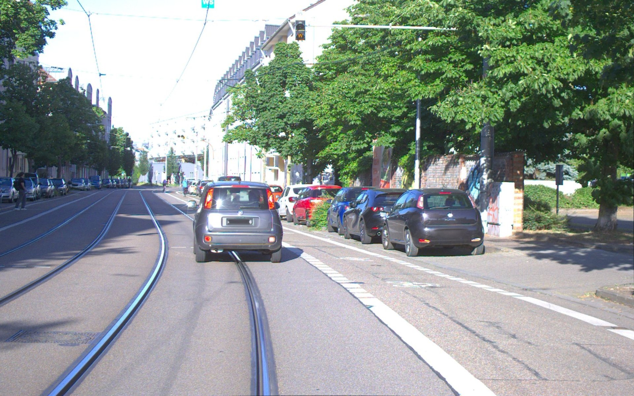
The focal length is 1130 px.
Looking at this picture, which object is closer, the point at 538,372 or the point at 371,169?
the point at 538,372

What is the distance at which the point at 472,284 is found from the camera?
1757cm

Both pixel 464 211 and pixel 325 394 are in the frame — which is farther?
pixel 464 211

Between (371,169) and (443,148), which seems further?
(371,169)

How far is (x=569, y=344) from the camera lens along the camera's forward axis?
1087 cm

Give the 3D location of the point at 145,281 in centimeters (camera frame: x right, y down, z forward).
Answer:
(-252, 129, 1685)

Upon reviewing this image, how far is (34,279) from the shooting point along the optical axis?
16771 millimetres

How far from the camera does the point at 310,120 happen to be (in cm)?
5200

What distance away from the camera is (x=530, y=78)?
27.1 m

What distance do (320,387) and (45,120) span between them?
62.8 meters

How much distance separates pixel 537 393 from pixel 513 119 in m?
21.7

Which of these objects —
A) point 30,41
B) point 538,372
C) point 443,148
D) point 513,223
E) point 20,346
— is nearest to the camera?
point 538,372

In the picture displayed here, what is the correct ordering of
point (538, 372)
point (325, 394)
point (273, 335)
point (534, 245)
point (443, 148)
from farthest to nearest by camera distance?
point (443, 148)
point (534, 245)
point (273, 335)
point (538, 372)
point (325, 394)

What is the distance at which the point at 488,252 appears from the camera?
24584 millimetres

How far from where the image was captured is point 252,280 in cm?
1759

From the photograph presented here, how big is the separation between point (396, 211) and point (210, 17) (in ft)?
21.0

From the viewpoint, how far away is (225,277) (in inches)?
703

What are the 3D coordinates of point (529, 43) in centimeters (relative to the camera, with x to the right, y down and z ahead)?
(488, -340, 2576)

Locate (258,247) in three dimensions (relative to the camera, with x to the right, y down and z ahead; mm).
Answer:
(-1003, 936, 20131)

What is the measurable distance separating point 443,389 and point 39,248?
17.1 m

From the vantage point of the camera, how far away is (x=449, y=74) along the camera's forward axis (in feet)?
116

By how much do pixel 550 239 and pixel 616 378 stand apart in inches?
746

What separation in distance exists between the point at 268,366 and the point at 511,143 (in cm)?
2384
